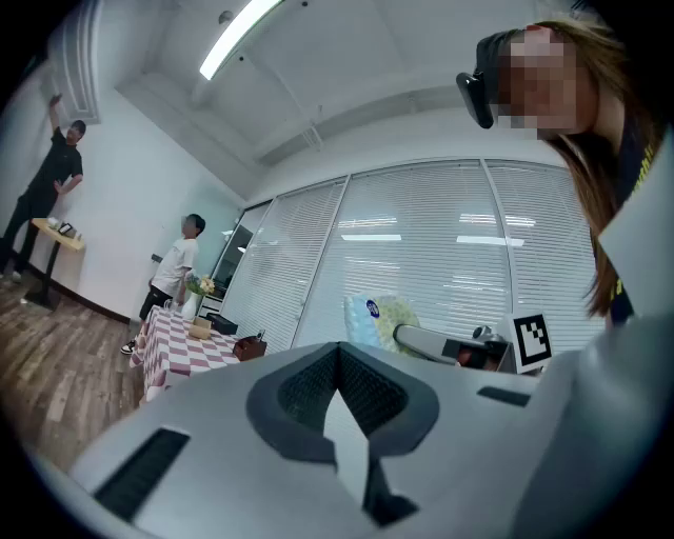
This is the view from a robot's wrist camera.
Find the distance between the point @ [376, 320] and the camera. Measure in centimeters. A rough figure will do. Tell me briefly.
Looks like 19 centimetres.
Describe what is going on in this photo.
A wide-angle view from a gripper shows a white-walled room with a wooden floor and large windows covered by blinds. Two people stand on the left near tables, and a person with long hair leans in close on the right. Flowers and other items sit on a table with a cloth over it.
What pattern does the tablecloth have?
Checkered, in white and dull red
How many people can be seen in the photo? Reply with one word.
Three
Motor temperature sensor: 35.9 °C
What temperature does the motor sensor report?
35.9 °C
